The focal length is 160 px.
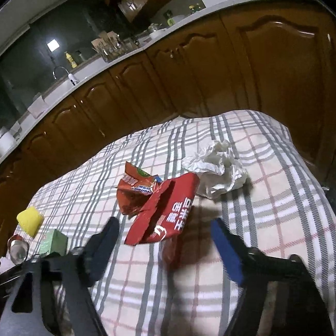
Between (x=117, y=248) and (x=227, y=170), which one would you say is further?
(x=117, y=248)

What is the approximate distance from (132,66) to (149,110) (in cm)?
44.5

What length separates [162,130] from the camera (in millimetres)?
447

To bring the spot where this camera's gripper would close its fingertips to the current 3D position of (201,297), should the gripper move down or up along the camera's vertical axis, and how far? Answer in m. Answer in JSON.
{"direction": "down", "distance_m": 0.063}

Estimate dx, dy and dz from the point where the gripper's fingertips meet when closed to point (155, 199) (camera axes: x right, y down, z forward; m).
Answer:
(-0.008, -0.018, 0.002)

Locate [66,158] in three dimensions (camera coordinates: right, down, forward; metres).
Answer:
(-0.915, -0.102, 1.238)

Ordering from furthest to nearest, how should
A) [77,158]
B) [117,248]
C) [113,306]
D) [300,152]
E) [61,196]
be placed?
[77,158] → [300,152] → [61,196] → [117,248] → [113,306]

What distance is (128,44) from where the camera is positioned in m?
1.313

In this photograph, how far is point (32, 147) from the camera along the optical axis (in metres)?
1.036

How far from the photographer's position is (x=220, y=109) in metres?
0.879

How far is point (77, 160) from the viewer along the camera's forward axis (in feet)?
4.233

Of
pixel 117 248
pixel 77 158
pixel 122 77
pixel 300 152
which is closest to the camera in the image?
pixel 117 248

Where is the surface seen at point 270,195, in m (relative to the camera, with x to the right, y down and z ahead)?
(0.103, 0.026, 0.135)

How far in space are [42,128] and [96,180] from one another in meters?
1.237

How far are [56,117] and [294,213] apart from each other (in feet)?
4.898

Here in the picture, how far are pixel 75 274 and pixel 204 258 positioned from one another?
0.355 feet

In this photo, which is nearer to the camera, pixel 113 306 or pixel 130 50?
pixel 113 306

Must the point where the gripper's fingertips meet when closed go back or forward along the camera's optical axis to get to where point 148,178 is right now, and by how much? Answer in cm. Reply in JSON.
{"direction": "forward", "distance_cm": 6.2}

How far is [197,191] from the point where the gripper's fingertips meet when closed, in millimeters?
59

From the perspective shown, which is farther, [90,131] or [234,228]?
[90,131]

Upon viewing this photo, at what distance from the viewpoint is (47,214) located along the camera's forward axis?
31.6cm

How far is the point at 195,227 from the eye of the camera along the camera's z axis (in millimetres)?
151

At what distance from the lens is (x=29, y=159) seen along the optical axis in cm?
106.1

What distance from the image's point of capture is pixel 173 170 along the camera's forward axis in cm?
22.6

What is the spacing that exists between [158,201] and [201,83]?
93.3 centimetres

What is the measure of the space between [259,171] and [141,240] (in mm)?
140

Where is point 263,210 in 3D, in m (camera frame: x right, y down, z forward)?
(0.093, 0.039, 0.130)
